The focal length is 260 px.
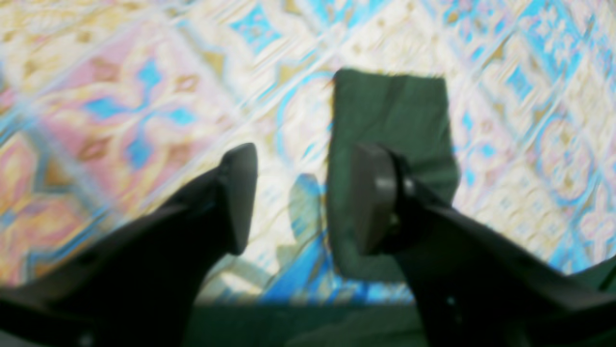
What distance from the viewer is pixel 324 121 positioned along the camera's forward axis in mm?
192

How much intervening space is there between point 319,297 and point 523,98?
26.4cm

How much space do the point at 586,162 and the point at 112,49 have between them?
1.391 feet

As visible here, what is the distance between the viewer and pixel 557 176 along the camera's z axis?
0.252 m

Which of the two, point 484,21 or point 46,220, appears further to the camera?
point 484,21

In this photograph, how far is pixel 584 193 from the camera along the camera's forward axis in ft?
0.856

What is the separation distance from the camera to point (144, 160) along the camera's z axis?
15.7 cm

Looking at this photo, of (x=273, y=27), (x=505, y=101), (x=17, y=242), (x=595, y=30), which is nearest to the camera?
(x=17, y=242)

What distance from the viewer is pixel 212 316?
159 mm

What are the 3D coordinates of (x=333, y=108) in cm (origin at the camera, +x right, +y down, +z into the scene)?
(1.5, -5.0, 19.5)

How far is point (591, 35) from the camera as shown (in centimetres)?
28.9

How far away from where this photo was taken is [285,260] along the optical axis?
175mm

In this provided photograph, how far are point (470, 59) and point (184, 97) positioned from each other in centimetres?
24.3

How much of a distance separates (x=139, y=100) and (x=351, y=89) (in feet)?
0.469

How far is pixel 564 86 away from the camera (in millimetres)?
268

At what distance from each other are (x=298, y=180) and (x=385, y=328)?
0.409 ft

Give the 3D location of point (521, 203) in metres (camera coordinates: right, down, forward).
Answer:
(0.191, 0.025, 0.237)

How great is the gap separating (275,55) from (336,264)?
0.509 feet

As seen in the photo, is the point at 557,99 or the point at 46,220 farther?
the point at 557,99

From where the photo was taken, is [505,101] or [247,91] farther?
[505,101]

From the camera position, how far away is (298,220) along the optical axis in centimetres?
18.0

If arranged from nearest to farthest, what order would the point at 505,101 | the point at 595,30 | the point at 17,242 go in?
the point at 17,242
the point at 505,101
the point at 595,30

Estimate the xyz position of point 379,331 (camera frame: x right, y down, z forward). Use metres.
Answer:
(0.048, 0.112, 0.188)
